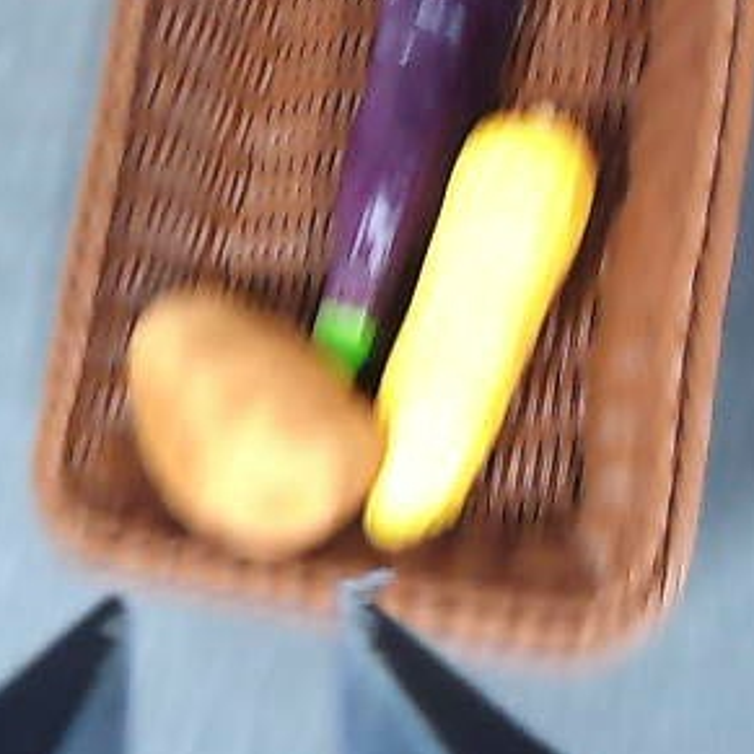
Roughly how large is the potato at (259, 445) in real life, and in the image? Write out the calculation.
Physical size ~ 8.4 cm
Edge pixels: (141, 321), (337, 528)
Apparent size = sqrt((337 - 141)**2 + (528 - 321)**2) = 285 px
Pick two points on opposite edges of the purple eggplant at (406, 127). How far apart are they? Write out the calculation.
Physical size ~ 3.2 cm
Edge pixels: (357, 114), (459, 142)
Apparent size = sqrt((459 - 357)**2 + (142 - 114)**2) = 106 px
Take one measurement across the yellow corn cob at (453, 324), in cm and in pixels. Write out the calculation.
Physical size ~ 3.5 cm
Edge pixels: (410, 310), (528, 350)
Apparent size = sqrt((528 - 410)**2 + (350 - 310)**2) = 125 px
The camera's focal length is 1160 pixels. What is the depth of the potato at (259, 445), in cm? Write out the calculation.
Distance from the camera = focal length * physical size / apparent size = 1160 * 8.4 / 285 = 34.2 cm
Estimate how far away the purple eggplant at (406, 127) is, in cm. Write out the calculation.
Distance from the camera = focal length * physical size / apparent size = 1160 * 3.2 / 106 = 35.0 cm
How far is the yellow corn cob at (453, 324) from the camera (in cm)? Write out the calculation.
Distance from the camera = focal length * physical size / apparent size = 1160 * 3.5 / 125 = 32.5 cm
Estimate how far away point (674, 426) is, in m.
0.297
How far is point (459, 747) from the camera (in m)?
0.094
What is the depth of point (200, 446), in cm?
32.5
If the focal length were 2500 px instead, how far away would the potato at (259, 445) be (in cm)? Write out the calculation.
Distance from the camera = focal length * physical size / apparent size = 2500 * 8.4 / 285 = 73.7 cm
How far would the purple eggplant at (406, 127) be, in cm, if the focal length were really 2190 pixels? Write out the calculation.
Distance from the camera = focal length * physical size / apparent size = 2190 * 3.2 / 106 = 66.1 cm
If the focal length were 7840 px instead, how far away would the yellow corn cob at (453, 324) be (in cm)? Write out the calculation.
Distance from the camera = focal length * physical size / apparent size = 7840 * 3.5 / 125 = 219.5 cm
